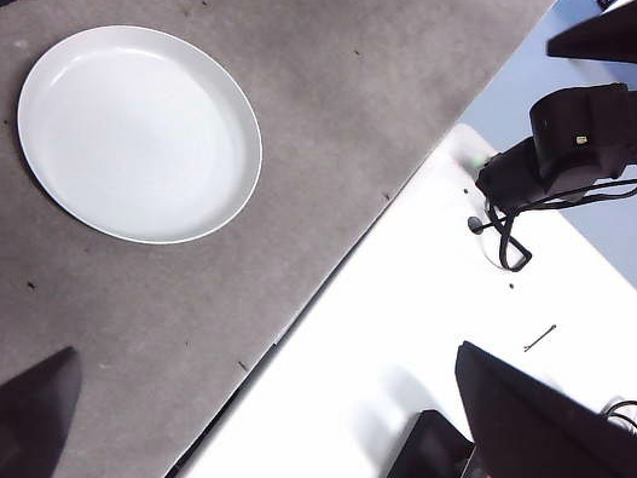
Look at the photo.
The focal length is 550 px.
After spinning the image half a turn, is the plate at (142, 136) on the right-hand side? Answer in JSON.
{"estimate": "yes"}
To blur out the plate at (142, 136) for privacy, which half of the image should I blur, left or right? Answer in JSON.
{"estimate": "left"}
